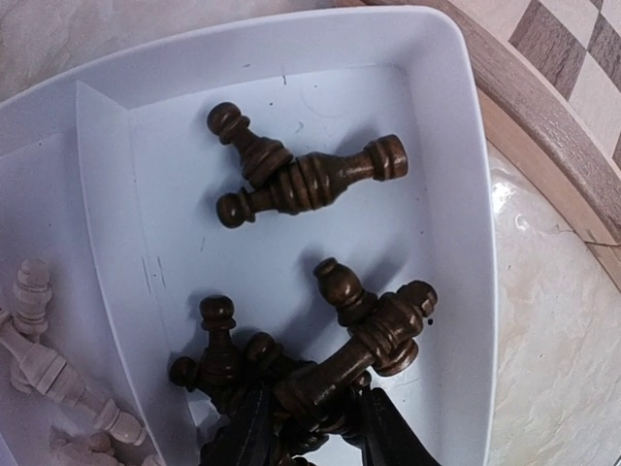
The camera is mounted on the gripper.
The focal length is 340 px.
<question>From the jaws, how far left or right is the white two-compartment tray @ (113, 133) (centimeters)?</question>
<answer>left 6.4</answer>
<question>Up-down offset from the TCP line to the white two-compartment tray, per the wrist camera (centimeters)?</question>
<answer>up 7.4</answer>
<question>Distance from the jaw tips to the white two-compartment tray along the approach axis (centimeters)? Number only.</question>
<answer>3.5</answer>
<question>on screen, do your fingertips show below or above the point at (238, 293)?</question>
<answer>Below.</answer>
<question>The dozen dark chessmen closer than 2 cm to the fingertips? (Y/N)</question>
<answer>Y.</answer>
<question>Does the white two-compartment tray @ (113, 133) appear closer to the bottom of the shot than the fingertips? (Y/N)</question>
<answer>N.</answer>
